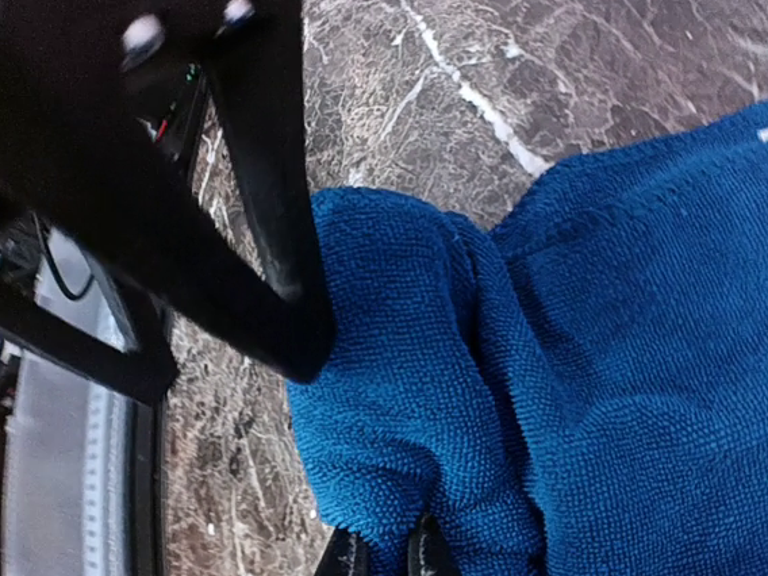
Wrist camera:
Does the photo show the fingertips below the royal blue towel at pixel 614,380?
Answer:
Yes.
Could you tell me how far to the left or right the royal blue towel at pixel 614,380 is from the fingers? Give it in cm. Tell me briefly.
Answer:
Maybe 5.1 cm right.
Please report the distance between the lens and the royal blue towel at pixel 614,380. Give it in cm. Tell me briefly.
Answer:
Estimated at 9.4 cm.
